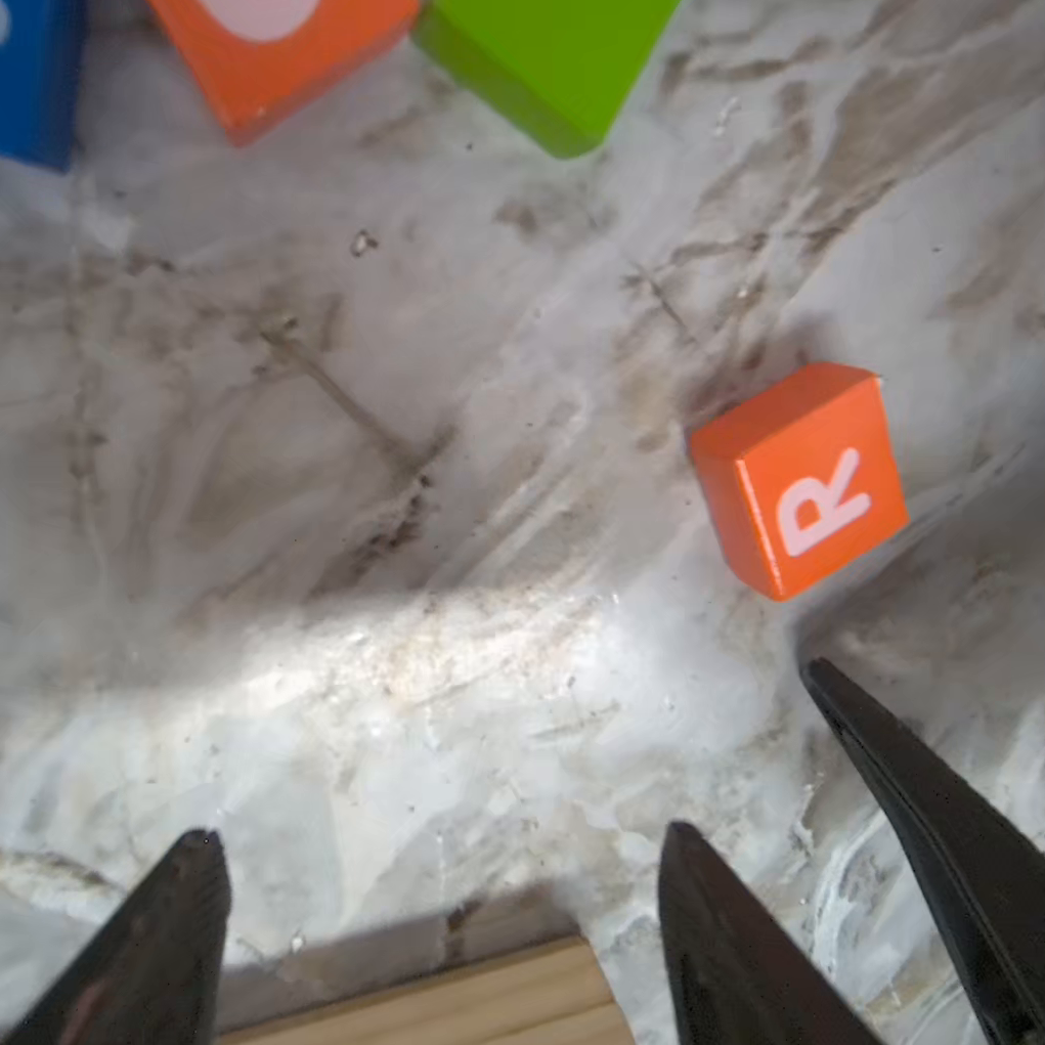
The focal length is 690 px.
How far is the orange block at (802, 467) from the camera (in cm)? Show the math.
True size ≈ 3.3 cm
Edge pixels: (760, 394), (854, 558)
Apparent size = √((854 - 760)² + (558 - 394)²) = 189 px
Depth = focal length · true size / apparent size = 690 · 3.3 / 189 = 12.0 cm
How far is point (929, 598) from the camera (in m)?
0.15
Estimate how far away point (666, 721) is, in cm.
14.6
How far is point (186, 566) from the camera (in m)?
0.11
